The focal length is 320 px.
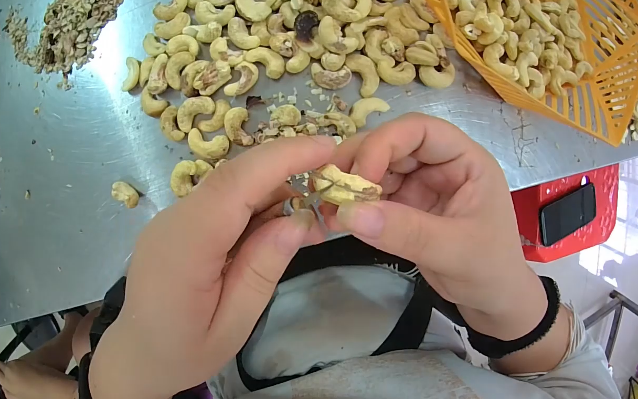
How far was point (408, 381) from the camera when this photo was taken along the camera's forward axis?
0.176 metres

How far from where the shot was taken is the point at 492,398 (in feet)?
0.470

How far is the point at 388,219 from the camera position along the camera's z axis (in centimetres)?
11.1

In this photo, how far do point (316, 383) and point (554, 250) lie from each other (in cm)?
54.6

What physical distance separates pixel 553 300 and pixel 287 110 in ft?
0.708

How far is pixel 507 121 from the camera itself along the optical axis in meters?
0.219

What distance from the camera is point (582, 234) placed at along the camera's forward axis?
0.503 meters

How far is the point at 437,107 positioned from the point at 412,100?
0.019m

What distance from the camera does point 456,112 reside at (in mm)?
214

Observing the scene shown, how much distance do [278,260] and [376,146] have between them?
0.055 meters

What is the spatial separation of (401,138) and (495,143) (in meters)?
0.148

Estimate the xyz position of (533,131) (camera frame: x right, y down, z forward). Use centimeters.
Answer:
(17.7, -6.2, 22.2)

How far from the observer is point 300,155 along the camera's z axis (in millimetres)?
105

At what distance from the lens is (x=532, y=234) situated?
19.37 inches

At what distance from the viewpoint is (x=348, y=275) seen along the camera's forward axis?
31.5cm

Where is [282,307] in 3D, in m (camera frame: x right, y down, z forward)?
(-0.035, 0.101, 0.292)

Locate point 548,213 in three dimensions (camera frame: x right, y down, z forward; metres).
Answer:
(0.399, 0.011, 0.459)
